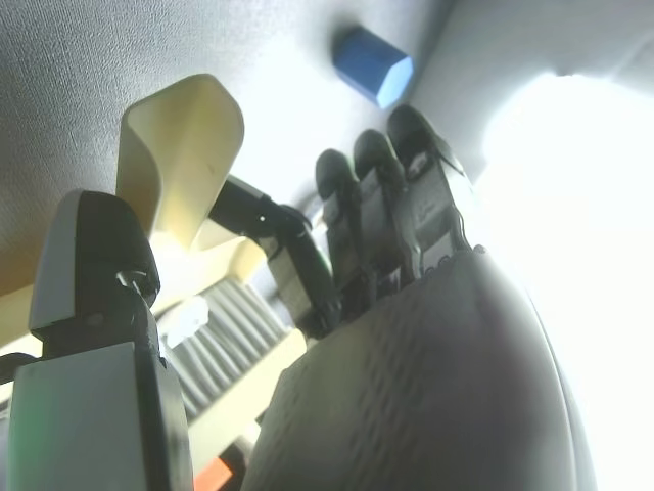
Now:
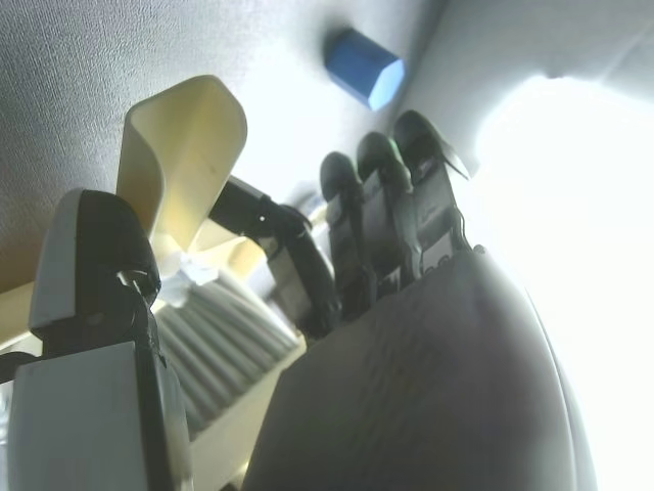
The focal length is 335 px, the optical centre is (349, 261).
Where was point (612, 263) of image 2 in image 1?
[620, 262]
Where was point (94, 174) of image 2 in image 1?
[105, 171]
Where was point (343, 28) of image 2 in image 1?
[352, 26]
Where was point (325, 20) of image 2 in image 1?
[334, 18]
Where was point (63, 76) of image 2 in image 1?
[76, 73]
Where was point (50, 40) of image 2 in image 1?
[63, 37]
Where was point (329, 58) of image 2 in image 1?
[337, 56]
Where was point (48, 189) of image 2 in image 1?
[60, 186]
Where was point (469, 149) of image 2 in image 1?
[476, 147]
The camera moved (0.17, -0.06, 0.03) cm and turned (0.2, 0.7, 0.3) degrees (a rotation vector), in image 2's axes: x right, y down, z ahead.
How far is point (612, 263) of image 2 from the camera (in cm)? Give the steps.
Match in image 1: (620, 262)
Lens distortion: small
With the camera's turn undone = (620, 262) rotated by (-0.2, -0.7, -0.3) degrees = (613, 262)
Parallax in x = 613 - 612 = 1 px, too small to triangulate
Depth by eye ≈ 28.2 cm
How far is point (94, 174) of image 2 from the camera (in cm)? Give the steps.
Match in image 1: (105, 171)
Lens distortion: small
With the camera's turn undone = (105, 171) rotated by (-0.2, -0.7, -0.3) degrees = (98, 173)
Parallax in x = 98 - 94 = 4 px, too small to triangulate
Depth by eye ≈ 12.9 cm
